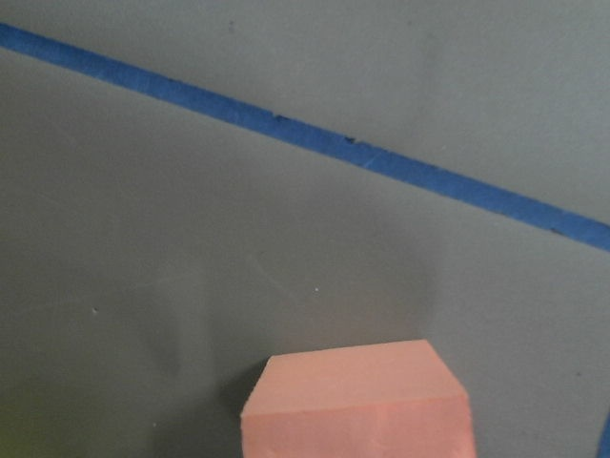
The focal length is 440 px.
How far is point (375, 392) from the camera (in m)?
0.125
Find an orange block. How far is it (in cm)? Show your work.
Location: (384, 400)
Edge pixels: (249, 399), (467, 399)
Apparent size = 467 - 249 = 218 px
True size ≈ 6.1 cm
Distance = focal length × true size / apparent size = 440 × 6.1 / 218 = 12.3 cm
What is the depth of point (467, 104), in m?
0.174
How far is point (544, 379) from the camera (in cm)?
17.3
